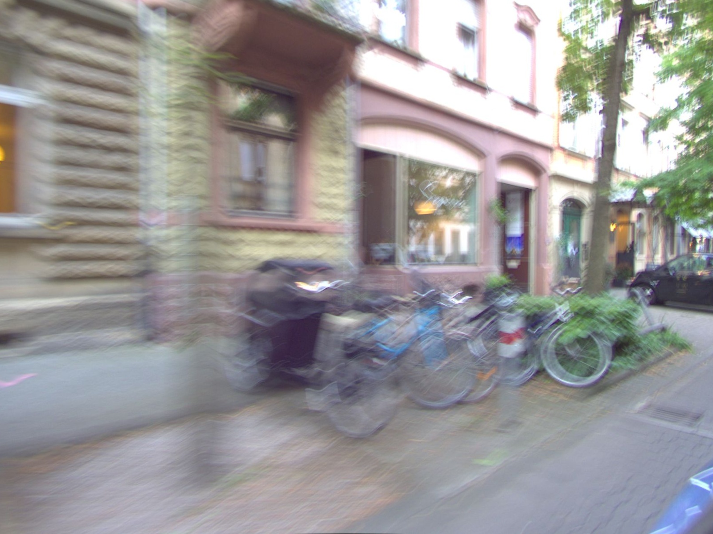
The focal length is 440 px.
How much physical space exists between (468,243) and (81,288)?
30.3 ft

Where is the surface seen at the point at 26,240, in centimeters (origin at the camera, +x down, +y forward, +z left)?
(-30, 512, 387)

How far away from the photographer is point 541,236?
13673 millimetres

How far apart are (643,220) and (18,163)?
877 inches

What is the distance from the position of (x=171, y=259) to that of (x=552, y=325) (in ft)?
16.5

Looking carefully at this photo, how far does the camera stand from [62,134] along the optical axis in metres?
5.22

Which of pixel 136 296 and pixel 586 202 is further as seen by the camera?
pixel 586 202

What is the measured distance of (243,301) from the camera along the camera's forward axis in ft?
15.7

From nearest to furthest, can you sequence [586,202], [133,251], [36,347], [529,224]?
[36,347], [133,251], [529,224], [586,202]

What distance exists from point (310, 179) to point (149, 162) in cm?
261

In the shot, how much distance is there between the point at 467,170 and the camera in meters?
11.4

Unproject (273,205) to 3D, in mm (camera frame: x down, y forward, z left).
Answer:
(-1060, 7841, 1479)

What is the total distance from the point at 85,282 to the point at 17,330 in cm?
86

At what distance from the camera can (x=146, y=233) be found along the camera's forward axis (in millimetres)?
5942

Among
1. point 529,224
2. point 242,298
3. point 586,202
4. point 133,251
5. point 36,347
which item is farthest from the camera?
point 586,202

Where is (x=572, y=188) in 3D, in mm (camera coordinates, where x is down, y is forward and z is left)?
(-2440, 14401, -6986)

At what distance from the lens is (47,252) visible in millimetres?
5196

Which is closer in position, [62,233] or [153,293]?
[62,233]

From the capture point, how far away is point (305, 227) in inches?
296

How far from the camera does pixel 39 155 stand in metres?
5.18

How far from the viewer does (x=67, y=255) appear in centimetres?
533

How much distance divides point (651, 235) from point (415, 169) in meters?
13.1

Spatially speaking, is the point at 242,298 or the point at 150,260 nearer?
the point at 242,298
